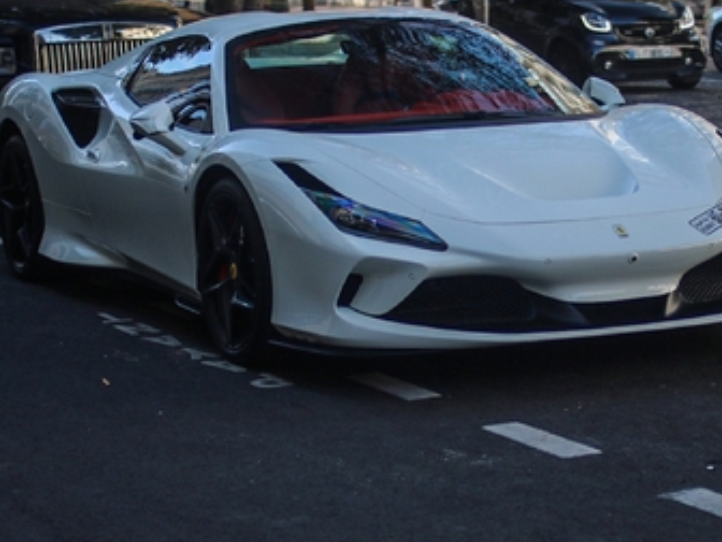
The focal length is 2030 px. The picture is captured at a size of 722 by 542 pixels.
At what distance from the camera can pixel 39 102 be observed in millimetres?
9443

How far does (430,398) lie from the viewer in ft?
22.6

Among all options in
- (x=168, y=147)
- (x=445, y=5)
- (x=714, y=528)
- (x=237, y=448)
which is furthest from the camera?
(x=445, y=5)

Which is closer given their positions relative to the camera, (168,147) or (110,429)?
(110,429)

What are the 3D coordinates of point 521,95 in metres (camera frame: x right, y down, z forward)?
(0.65, -0.71, 8.20)

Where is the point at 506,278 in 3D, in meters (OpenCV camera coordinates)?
(0.49, 0.03, 6.83)

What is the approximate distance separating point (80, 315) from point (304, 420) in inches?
94.5

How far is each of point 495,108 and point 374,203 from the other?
127 centimetres

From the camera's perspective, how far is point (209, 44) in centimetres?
836

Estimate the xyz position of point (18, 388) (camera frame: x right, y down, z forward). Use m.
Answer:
(-1.21, 0.41, 7.27)

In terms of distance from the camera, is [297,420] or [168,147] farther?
[168,147]

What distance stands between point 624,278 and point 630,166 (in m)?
0.64

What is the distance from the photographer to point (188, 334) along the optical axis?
826 centimetres

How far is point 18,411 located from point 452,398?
4.78 ft

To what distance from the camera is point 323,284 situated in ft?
22.7

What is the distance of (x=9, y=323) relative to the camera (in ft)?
28.2

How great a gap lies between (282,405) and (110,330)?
68.2 inches

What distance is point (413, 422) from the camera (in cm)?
655

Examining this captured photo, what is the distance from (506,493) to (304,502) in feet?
1.84

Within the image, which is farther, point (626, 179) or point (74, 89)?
point (74, 89)

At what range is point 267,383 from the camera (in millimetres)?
7218

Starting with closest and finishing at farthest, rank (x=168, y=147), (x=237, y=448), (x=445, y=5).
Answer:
(x=237, y=448)
(x=168, y=147)
(x=445, y=5)

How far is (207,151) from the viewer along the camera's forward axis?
7663 millimetres
